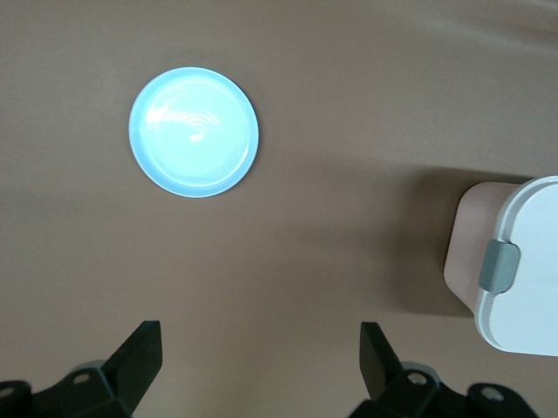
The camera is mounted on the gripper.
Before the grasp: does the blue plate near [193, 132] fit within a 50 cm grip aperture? yes
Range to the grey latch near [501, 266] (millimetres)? 410 mm
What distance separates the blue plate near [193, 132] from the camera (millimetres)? 503 mm
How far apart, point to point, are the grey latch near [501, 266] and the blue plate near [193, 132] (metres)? 0.451 m
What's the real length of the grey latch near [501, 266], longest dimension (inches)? 2.7 in
